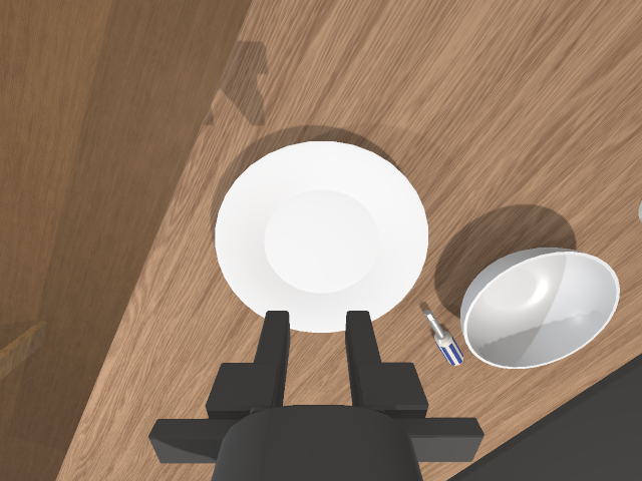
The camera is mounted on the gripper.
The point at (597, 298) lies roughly 318 mm from the fingertips.
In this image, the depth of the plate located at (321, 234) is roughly 281 mm.
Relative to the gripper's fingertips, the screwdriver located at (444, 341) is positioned 150 mm right, 153 mm down and 135 mm forward.
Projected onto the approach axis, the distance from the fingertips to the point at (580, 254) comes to 105 mm.
